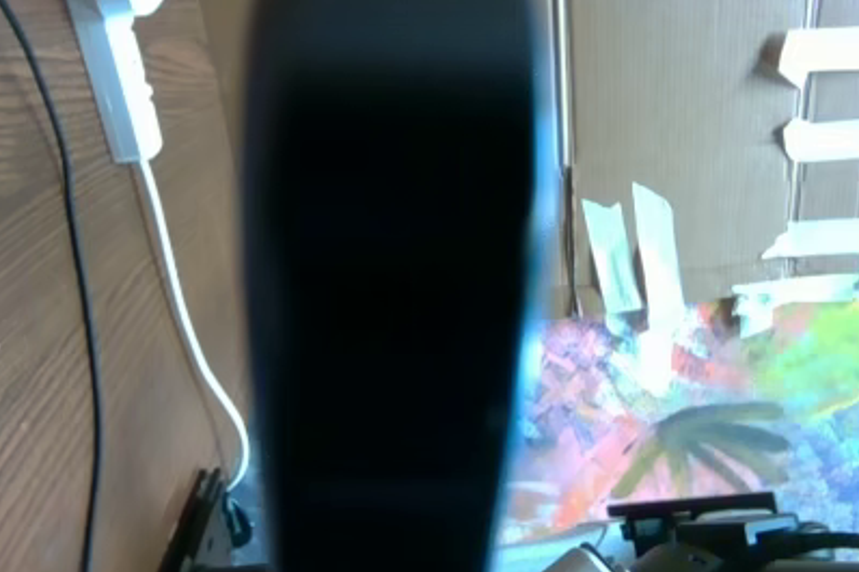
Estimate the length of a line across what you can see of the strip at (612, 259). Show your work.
Physical span ≈ 16.3 cm
Edge pixels: (601, 206), (624, 312)
Apparent span = √((624 - 601)² + (312 - 206)²) = 108 px
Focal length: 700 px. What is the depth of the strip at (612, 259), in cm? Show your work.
Distance = focal length · physical span / apparent span = 700 · 16.3 / 108 = 105.6 cm
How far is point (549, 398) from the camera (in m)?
1.098
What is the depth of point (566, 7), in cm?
86.9
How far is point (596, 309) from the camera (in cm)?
103.5
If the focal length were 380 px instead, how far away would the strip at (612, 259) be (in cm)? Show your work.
Distance = focal length · physical span / apparent span = 380 · 16.3 / 108 = 57.4 cm
